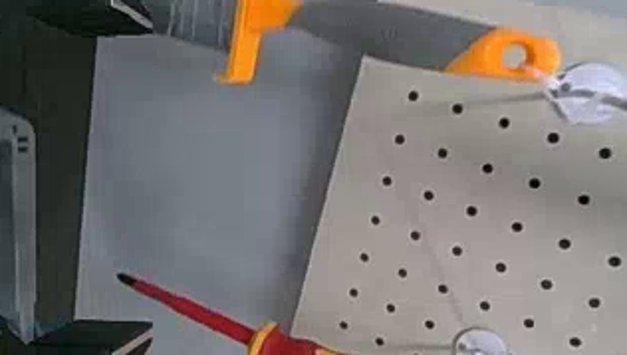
Q: Which has more distance from the camera: point (195,352) or point (328,149)?
A: Point (195,352)
Q: Who's closer to the camera, point (377,119) or point (183,282)?
A: Point (377,119)
Q: Any idea how far point (377,119) is from point (183,282)?
A: Approx. 255 mm
Q: quick q: point (362,211) under 500 mm from the cam? (yes/no)
A: Yes
Q: From the camera's point of view, is point (536,8) more than 570 mm away? (yes/no)
A: No
